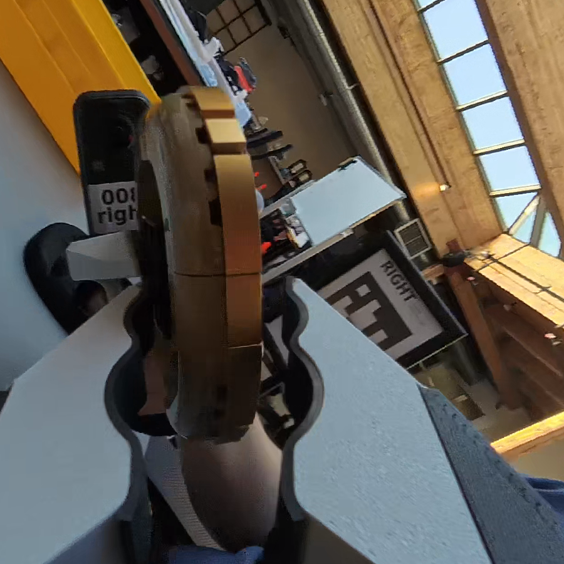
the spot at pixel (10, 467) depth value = 7 cm
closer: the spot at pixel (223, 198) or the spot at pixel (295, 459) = The spot at pixel (295, 459)
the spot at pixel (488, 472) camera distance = 8 cm
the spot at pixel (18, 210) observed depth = 40 cm
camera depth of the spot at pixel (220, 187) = 11 cm
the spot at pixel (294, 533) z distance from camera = 7 cm
